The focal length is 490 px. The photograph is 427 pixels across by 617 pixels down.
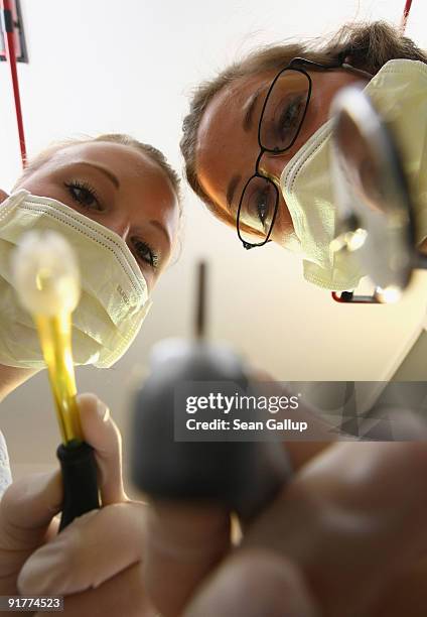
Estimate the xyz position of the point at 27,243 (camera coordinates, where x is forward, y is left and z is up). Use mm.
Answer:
(314, 119, 41)

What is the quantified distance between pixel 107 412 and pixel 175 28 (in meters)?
0.51

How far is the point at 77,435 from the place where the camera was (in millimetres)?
257

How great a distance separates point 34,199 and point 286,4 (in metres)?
0.40

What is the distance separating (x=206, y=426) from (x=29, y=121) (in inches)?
19.7

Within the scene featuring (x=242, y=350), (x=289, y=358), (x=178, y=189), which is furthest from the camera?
(x=178, y=189)

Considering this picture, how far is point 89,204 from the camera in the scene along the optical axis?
44 cm

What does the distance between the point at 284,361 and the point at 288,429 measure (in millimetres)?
84

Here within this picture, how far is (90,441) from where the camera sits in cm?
26

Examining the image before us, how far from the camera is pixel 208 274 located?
0.26 metres

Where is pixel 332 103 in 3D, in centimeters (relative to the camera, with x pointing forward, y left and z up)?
(48, -12, 20)

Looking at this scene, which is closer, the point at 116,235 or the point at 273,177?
the point at 116,235

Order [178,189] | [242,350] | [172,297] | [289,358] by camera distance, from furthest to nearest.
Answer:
[178,189] > [172,297] > [289,358] > [242,350]

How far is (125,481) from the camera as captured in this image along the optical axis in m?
0.23

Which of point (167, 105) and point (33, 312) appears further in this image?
point (167, 105)

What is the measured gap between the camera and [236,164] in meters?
0.53

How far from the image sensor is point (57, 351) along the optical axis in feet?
0.78

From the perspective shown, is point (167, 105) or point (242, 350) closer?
point (242, 350)

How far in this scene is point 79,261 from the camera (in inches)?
15.5

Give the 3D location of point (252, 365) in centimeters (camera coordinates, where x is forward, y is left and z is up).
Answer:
(23, -2, -3)

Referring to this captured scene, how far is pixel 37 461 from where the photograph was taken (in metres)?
0.30

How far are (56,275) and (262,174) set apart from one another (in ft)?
1.11

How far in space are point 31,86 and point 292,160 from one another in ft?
1.10
